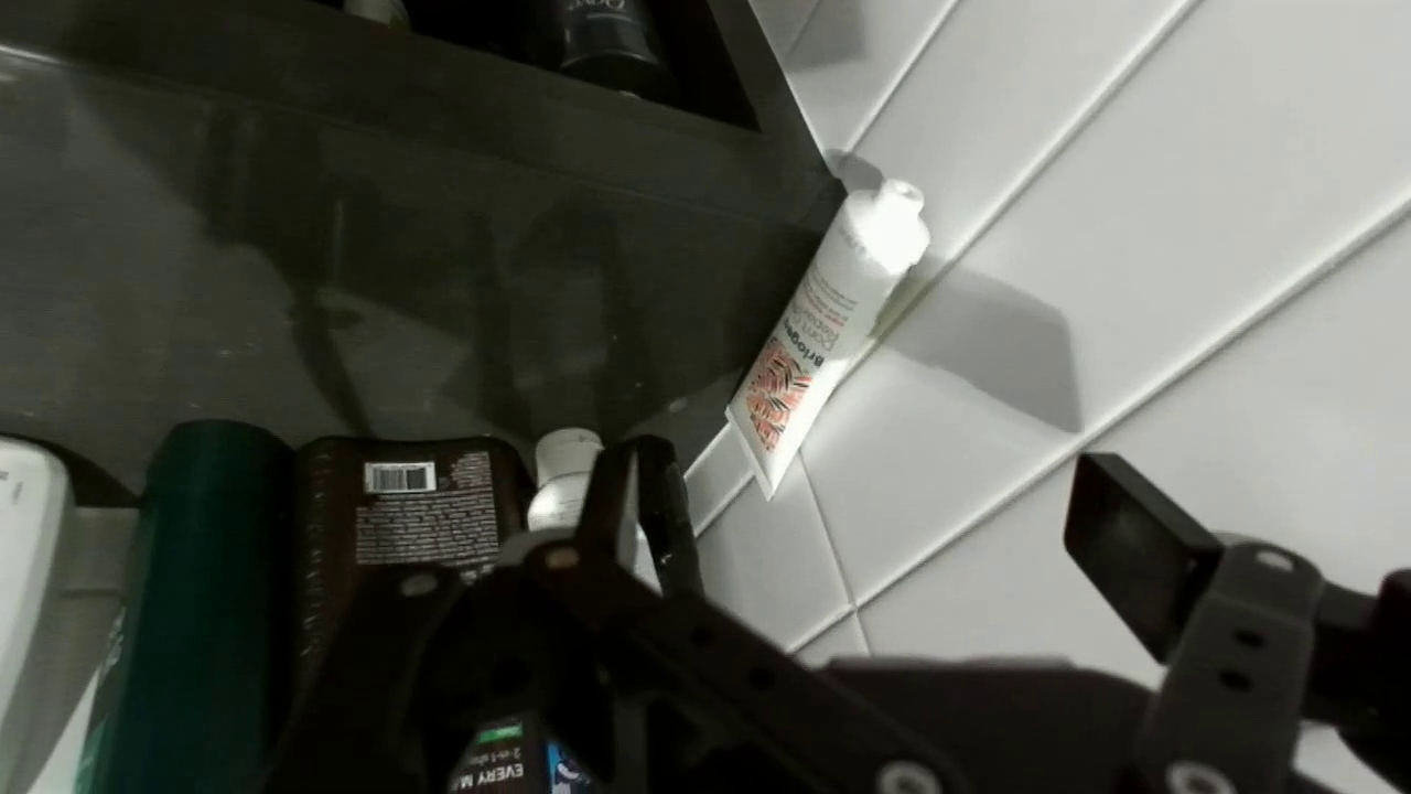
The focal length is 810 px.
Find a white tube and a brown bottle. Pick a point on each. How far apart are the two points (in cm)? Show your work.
White tube: at (817, 330), depth ≈ 26.7 cm
Brown bottle: at (430, 496), depth ≈ 30.1 cm
Difference in the image plane ≈ 15.2 cm
Depth difference = 30.1 - 26.7 = 3.4 cm
Distance = √(difference in the image plane² + depth difference²) = √(15.2² + 3.4²) = 15.6 cm
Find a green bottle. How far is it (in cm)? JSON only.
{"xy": [222, 551], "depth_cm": 25.5}
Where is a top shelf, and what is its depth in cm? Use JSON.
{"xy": [440, 242], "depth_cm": 23.8}
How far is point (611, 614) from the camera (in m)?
0.097
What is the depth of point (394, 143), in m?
0.209
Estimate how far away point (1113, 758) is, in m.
0.082
